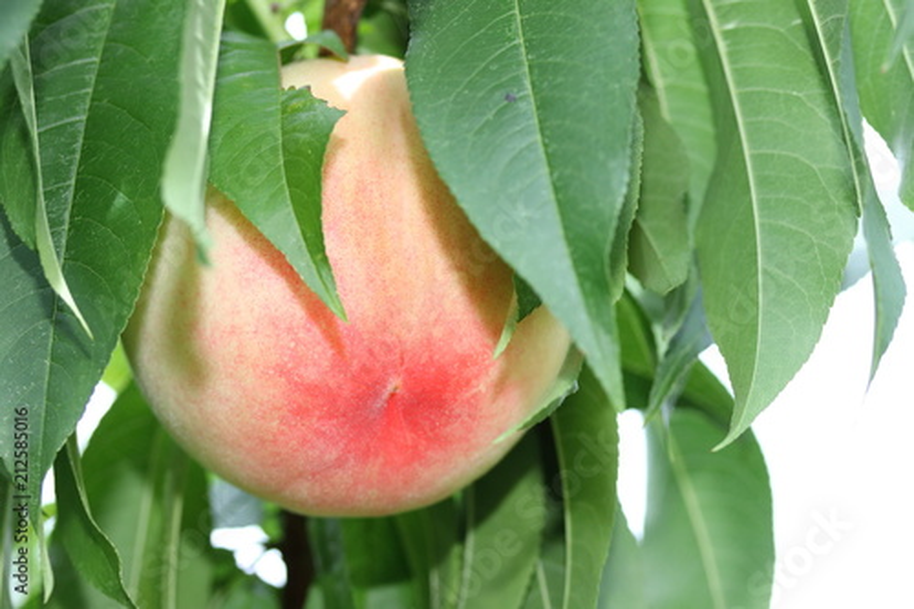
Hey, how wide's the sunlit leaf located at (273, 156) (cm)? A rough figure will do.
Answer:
2
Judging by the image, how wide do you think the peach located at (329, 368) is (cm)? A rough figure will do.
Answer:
8
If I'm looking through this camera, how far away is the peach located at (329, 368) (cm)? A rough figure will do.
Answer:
36
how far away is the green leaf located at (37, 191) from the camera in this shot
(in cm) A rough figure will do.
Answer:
32
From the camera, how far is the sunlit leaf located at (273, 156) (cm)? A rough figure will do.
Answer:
33
